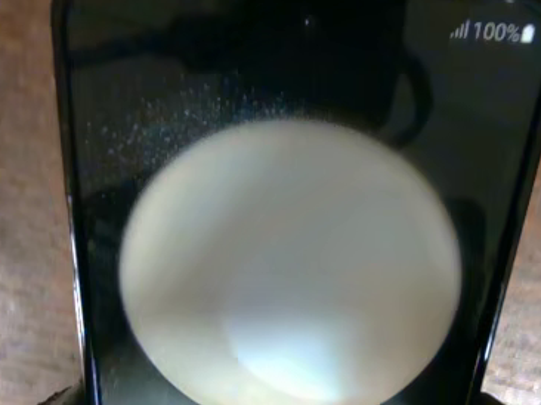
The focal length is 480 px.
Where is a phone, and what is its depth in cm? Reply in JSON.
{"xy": [414, 61], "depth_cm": 6.9}
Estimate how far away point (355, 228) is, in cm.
7.5
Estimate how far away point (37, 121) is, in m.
0.08
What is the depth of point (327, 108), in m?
0.07
